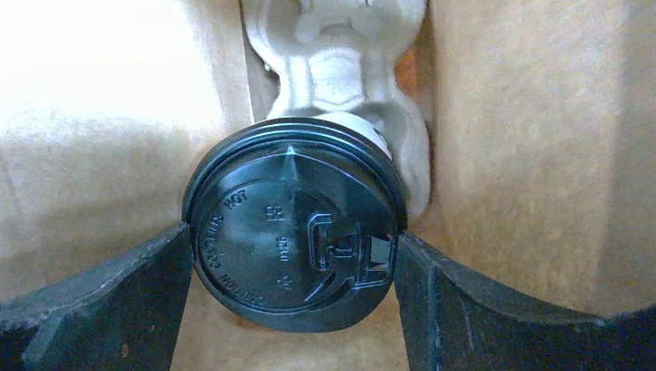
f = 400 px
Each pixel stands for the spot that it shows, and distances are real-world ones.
The point at column 402, row 193 is how far from the point at column 247, row 168? Answer: Somewhere around 5.5 cm.
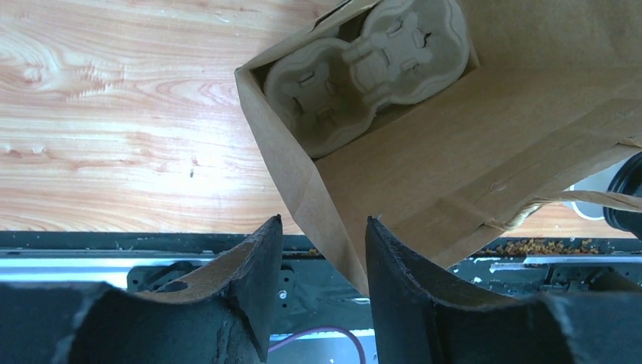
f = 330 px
The point at column 341, row 144 is how far from the point at column 222, row 219? Answer: Somewhere around 17.2 cm.
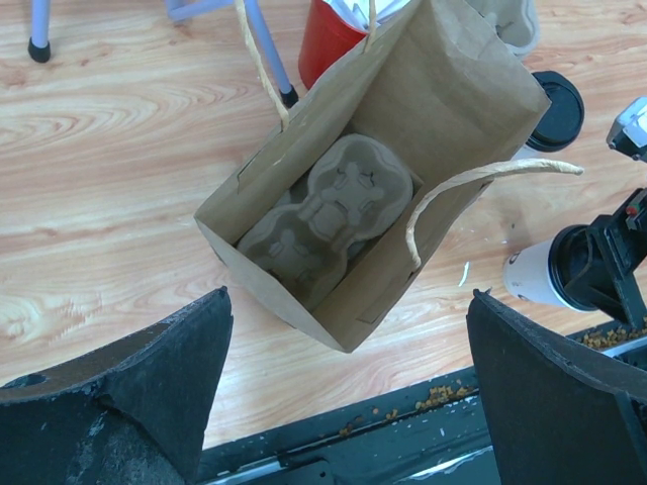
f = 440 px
The point at column 447, row 414 is how far from the point at column 581, row 367? Answer: Somewhere around 47.3 cm.
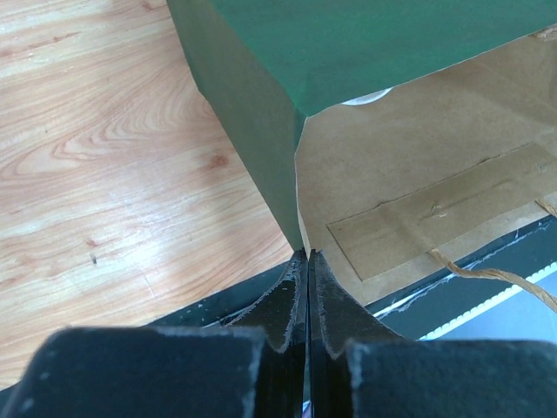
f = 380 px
The point at column 50, row 327 is how far from the point at column 58, row 85? Answer: Somewhere around 20.6 cm.
